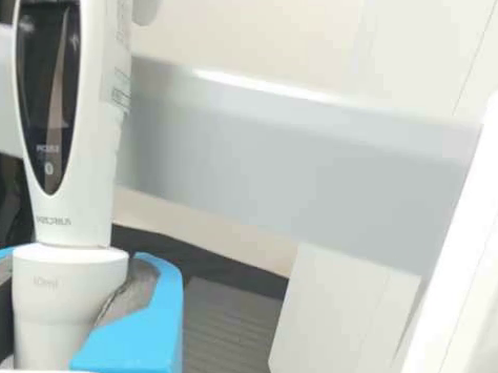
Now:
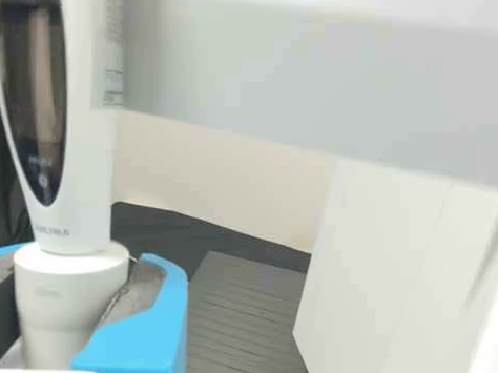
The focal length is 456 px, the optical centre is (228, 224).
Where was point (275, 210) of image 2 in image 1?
[259, 236]
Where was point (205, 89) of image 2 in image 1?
[179, 177]
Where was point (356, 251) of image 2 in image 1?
[325, 289]
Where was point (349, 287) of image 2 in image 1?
[318, 322]
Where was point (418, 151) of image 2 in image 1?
[347, 240]
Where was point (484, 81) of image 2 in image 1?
[395, 191]
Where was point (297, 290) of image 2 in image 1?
[276, 318]
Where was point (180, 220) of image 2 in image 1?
[166, 242]
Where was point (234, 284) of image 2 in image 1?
[215, 311]
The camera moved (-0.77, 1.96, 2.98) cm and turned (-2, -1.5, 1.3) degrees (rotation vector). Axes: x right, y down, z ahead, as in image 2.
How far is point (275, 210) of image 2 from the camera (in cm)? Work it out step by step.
Same point in image 1: (259, 236)
Lens distortion: small
With the camera's turn undone = (259, 236) rotated by (2, 1.5, -1.3) degrees = (271, 219)
Disparity in y = 219 − 210 = 9 px, too small to triangulate
Estimated depth ≈ 103.7 cm
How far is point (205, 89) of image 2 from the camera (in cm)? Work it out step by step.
Same point in image 1: (179, 177)
Lens distortion: small
With the camera's turn undone = (179, 177) rotated by (2, 1.5, -1.3) degrees = (190, 162)
Disparity in y = 162 − 89 = 73 px
Pixels from centre = 162 − 224 = -62 px
Depth = (focal length × move down − pixels from centre × move ahead) ÷ disparity = (456 × 1.96 − (-62) × 2.98) ÷ 73 = (893.76 − (-184.76)) ÷ 73 = 1078.52 ÷ 73 = 14.8 cm
